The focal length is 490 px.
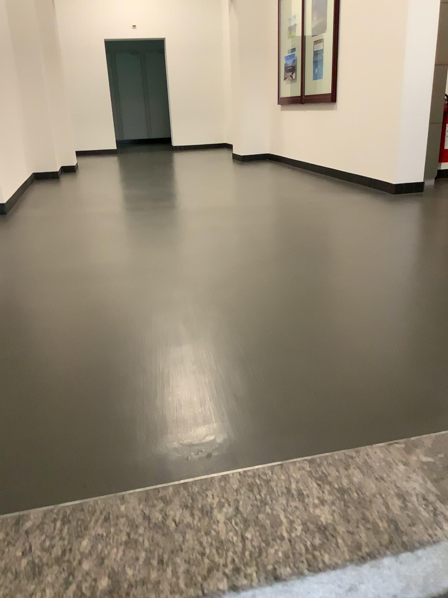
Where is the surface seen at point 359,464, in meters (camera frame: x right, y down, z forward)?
(0.33, 0.41, 1.19)

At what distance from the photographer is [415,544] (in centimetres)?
99

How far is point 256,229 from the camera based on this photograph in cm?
350

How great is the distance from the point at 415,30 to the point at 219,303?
10.9 ft

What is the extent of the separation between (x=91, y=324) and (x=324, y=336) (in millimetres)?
957

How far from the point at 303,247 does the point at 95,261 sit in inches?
49.4

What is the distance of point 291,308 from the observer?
2.14 m

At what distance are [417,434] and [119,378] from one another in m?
0.92

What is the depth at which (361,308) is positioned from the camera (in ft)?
6.87

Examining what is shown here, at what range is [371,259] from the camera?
108 inches

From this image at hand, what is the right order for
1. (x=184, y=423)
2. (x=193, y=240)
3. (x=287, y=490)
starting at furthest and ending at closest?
1. (x=193, y=240)
2. (x=184, y=423)
3. (x=287, y=490)

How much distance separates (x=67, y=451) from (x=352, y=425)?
0.76 metres

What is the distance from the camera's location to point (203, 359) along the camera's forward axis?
172 cm

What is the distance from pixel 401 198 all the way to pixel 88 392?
360 cm

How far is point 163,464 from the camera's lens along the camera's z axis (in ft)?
3.99

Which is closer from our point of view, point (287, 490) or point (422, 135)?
point (287, 490)

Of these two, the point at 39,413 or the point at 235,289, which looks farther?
the point at 235,289

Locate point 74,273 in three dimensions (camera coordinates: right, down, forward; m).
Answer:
(-0.83, -0.11, 2.76)

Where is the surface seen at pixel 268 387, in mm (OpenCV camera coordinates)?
(141, 295, 1534)

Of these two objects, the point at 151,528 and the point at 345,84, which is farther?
the point at 345,84

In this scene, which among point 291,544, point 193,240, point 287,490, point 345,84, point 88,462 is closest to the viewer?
point 291,544

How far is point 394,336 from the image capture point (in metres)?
1.83

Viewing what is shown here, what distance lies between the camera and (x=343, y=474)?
3.80 feet
